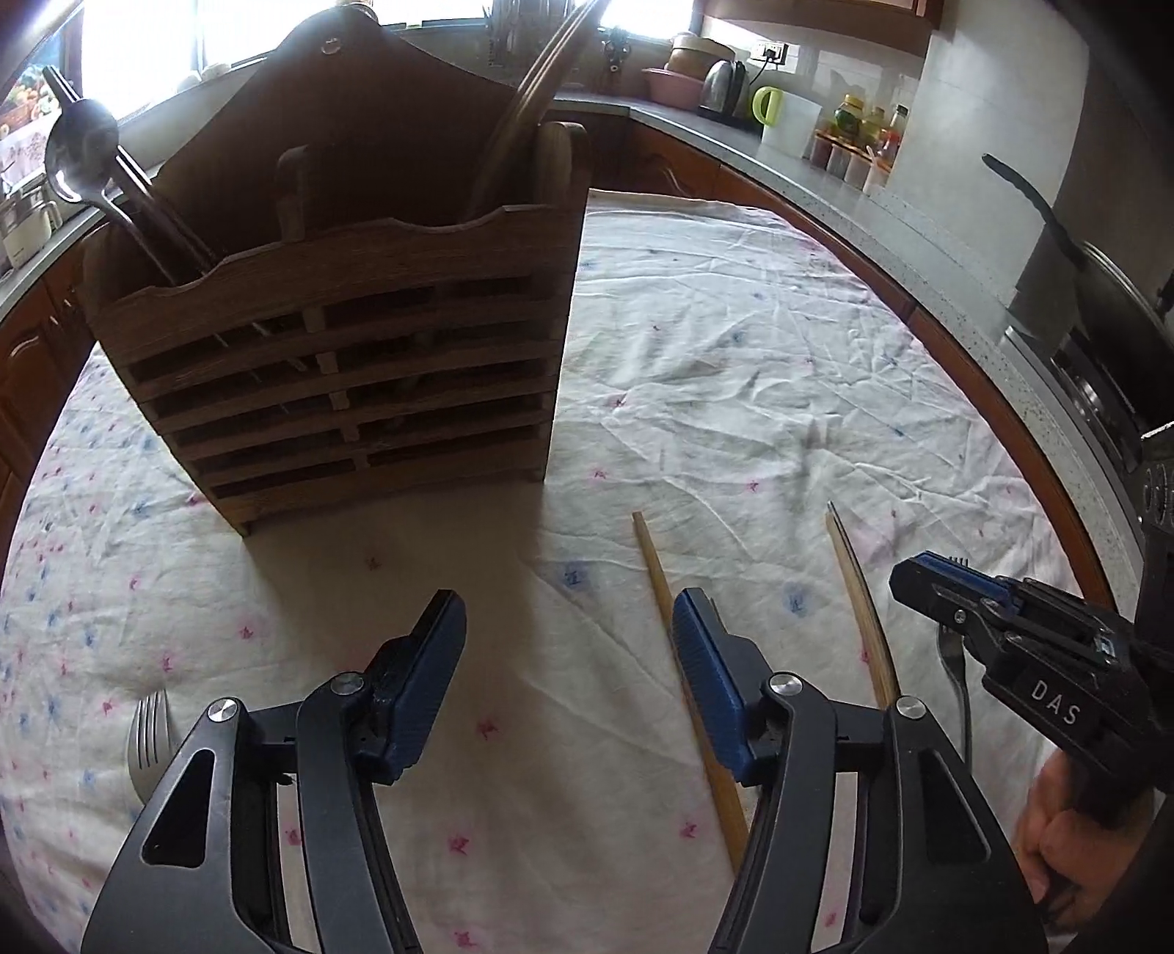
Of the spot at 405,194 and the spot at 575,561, the spot at 405,194 is higher.
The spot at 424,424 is 4.0 cm above the tabletop.
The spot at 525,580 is 0.0 cm above the tabletop.
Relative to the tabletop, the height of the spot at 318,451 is 3.9 cm.
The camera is 15.4 cm above the tabletop.
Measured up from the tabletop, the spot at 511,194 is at 10.6 cm.
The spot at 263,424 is 5.6 cm above the tabletop.
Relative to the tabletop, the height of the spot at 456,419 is 4.1 cm.
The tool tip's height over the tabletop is 2.8 cm.
